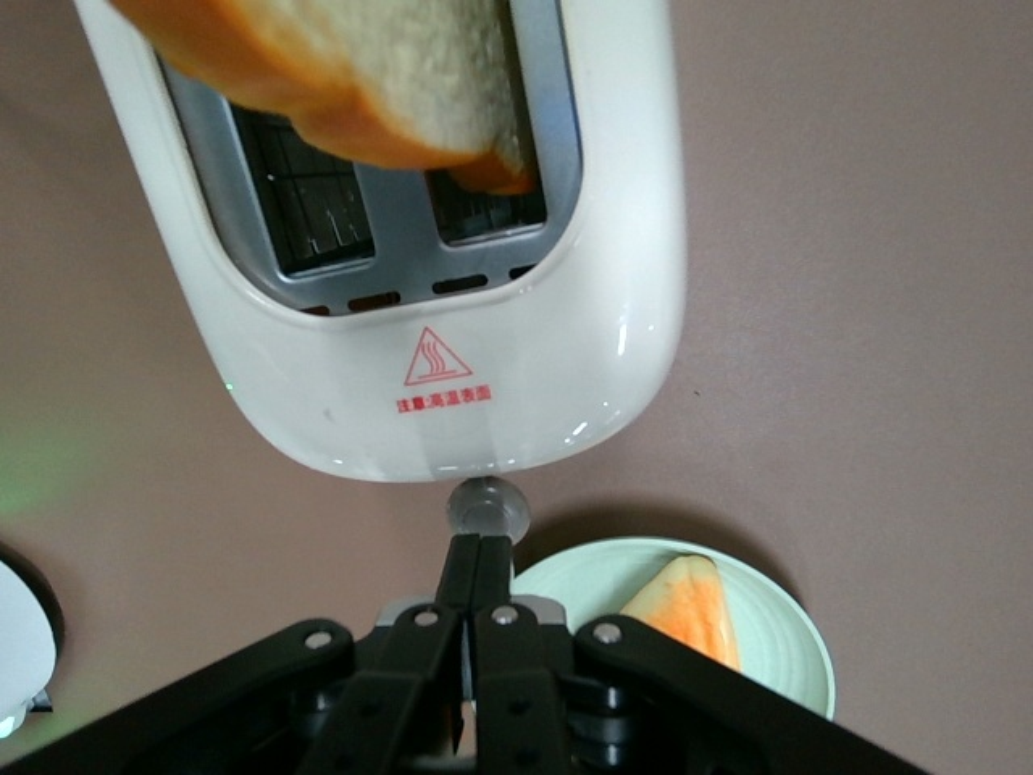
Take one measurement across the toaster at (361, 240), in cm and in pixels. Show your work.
Physical size ~ 12.7 cm
Edges: (163, 240), (685, 240)
Size in the image = 685 - 163 = 522 px
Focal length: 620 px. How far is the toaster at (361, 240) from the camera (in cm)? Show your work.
Depth = focal length * physical size / size in the image = 620 * 12.7 / 522 = 15.1 cm
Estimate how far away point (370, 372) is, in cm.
15.4
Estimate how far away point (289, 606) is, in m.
0.386
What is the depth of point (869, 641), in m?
0.337
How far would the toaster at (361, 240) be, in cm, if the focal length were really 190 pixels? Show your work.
Depth = focal length * physical size / size in the image = 190 * 12.7 / 522 = 4.6 cm
